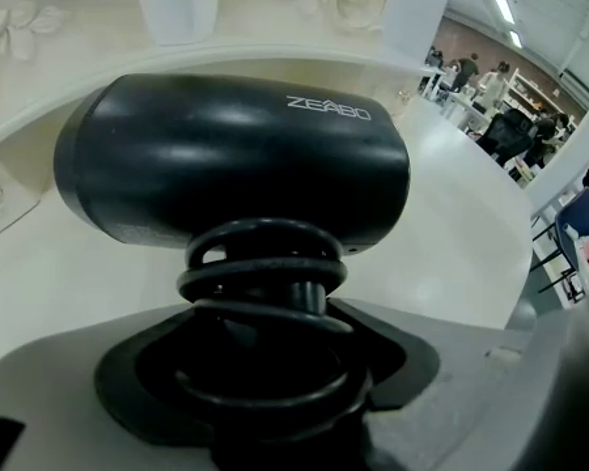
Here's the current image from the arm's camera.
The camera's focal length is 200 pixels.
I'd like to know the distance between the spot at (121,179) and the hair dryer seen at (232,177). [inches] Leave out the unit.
1.8
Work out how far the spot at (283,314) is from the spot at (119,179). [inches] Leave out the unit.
3.2
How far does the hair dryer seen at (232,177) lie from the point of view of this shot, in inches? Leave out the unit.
2.6
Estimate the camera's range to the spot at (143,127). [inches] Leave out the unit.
2.1
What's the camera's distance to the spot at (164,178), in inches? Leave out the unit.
2.4
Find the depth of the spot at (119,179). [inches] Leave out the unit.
2.2
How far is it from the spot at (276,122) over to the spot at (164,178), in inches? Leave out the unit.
1.9
